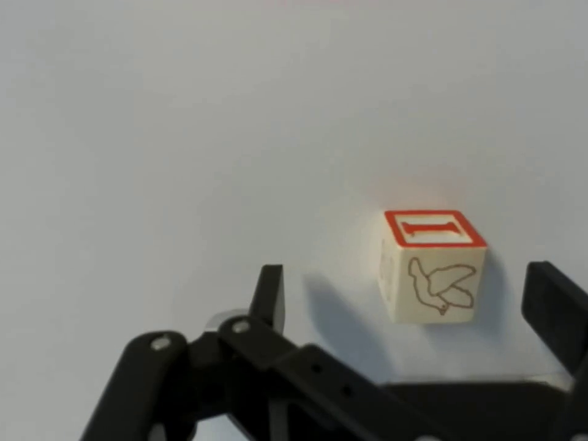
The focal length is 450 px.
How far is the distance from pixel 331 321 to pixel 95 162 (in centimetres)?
10.7

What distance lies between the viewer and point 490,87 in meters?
0.145

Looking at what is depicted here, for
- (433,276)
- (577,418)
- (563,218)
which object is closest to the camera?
(577,418)

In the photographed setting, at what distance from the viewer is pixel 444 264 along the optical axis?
0.138m

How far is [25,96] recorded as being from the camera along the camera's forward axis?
5.78 inches

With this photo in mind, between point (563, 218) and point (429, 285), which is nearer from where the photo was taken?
point (429, 285)

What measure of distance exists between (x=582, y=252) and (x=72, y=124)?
19.3 cm

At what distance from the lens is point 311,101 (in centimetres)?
14.7

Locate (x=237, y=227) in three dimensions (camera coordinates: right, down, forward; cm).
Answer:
(-2.1, 0.3, 16.7)

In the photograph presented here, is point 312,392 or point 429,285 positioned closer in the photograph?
point 312,392

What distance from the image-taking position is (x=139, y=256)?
0.172m

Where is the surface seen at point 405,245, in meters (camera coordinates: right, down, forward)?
(0.035, 0.008, 0.138)

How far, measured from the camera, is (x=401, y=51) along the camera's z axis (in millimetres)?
141

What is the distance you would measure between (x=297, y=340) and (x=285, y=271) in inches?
1.35

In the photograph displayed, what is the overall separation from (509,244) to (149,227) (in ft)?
0.449

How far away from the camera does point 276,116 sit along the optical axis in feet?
0.489

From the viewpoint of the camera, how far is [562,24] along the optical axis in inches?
5.40

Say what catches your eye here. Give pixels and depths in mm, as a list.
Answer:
- worktop [112, 153]: 155 mm
- lone cube [439, 282]: 141 mm
